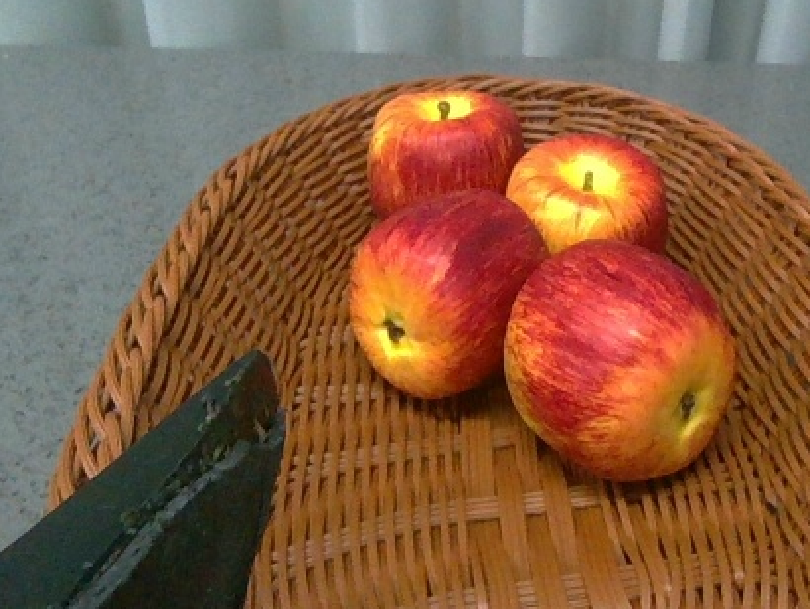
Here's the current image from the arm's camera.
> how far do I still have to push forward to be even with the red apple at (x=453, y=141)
8 in.
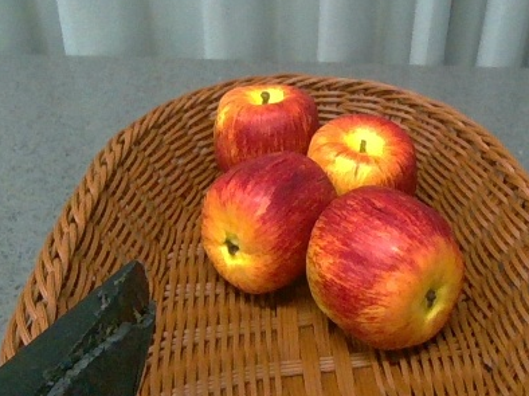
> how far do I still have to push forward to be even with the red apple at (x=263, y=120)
8 in.
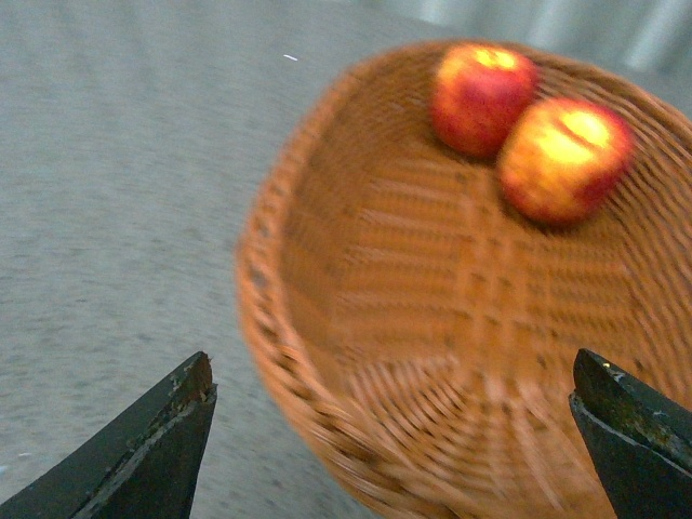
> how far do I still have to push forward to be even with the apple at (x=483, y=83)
9 in.
